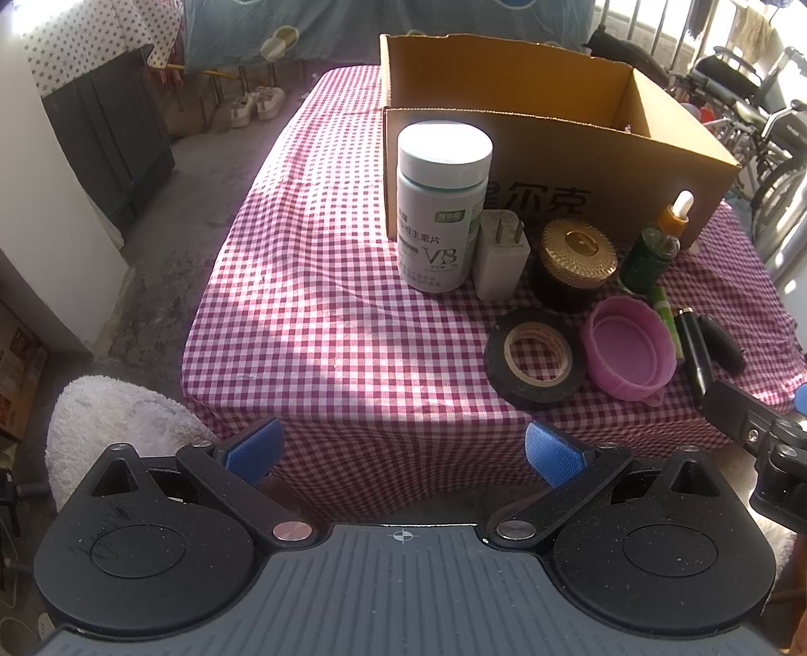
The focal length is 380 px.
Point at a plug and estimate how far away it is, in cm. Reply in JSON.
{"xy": [500, 258], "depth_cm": 21.4}
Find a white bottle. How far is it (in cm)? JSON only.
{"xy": [442, 207], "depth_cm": 18.6}
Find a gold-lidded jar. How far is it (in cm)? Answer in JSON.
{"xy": [578, 263], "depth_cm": 21.3}
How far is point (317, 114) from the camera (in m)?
0.394
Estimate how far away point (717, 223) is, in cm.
31.5
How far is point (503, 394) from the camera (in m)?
0.206
